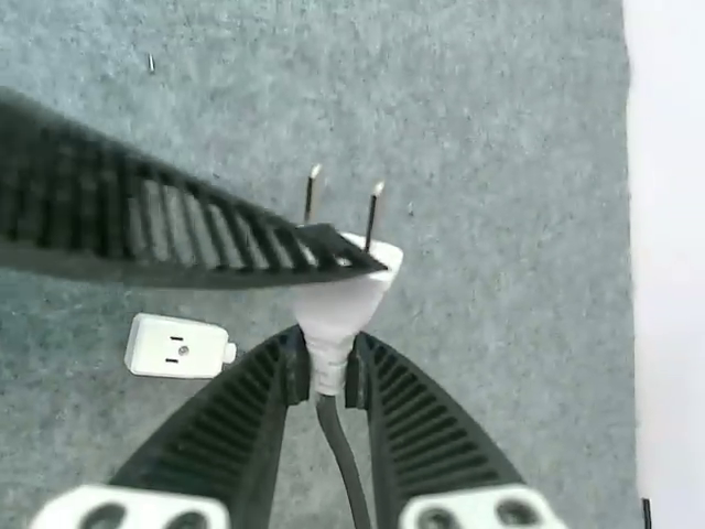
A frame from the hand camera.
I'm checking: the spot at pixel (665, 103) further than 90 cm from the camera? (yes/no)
no
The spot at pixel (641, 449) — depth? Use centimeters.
45.5 cm from the camera.
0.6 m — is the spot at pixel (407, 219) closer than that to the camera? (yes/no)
yes
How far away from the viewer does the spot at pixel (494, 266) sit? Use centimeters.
Approximately 37.8 cm.
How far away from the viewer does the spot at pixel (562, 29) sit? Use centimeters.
Approximately 40.3 cm.
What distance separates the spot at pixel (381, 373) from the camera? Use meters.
It's roughly 0.112 m from the lens.
